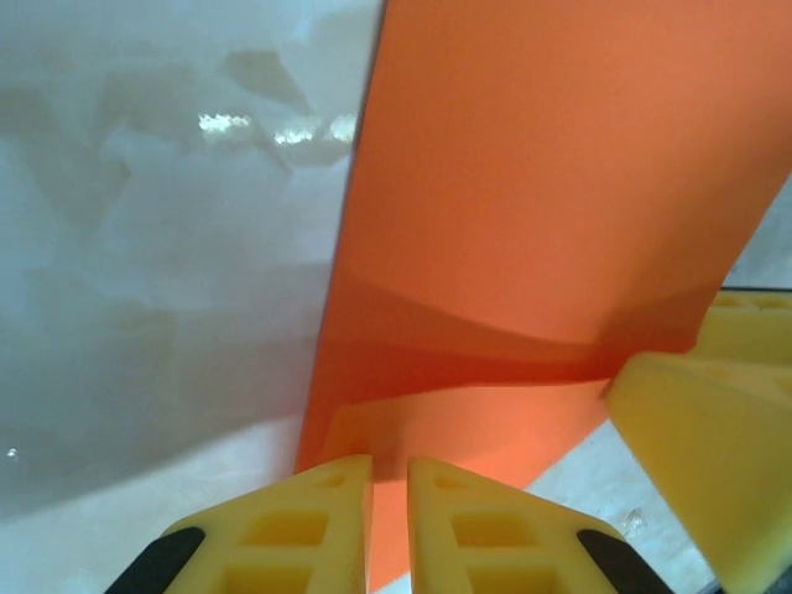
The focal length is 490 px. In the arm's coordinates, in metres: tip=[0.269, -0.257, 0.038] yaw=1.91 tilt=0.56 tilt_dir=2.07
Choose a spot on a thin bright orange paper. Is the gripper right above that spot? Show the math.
Thin bright orange paper: at (571, 166)
Where the gripper would land: (371, 455)
Error right in the picture ≈ 0.039 m
Error up in the picture ≈ 0.057 m
Picture right, in the arm's axes = (cos(yaw), sin(yaw)) = (cos(1.91), sin(1.91)) = (-0.333, 0.943)
Picture up, in the arm's axes = (-sin(yaw), cos(yaw)) = (-0.943, -0.333)
Move = error right * picture right + error up * picture up = 0.039 * (-0.333, 0.943) + 0.057 * (-0.943, -0.333) = (-0.067, 0.018) m
Target = tip + move = (0.269, -0.257) + (-0.067, 0.018) = (0.202, -0.239) m
Distance to move = sqrt((-0.067)^2 + 0.018^2) = 0.069 m
Lined up (within 0.02 m)? 0.069 >= 0.02, so no
